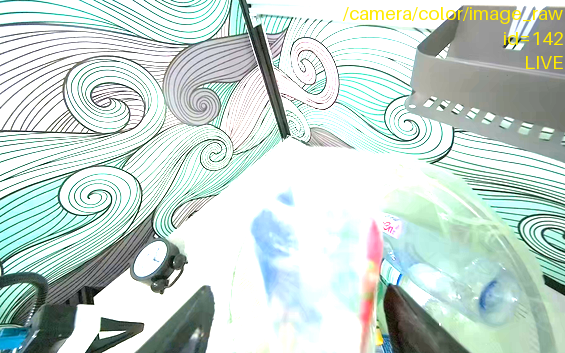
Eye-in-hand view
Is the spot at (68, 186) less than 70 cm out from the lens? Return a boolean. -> True
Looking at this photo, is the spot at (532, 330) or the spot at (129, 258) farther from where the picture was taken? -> spot at (129, 258)
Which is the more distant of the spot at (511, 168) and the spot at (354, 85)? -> spot at (354, 85)
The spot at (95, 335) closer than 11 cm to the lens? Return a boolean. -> False
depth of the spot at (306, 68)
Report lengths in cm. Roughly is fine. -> 55
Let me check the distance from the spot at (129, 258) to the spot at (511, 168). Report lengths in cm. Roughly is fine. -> 92
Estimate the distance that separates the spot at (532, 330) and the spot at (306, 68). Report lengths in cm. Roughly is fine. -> 56
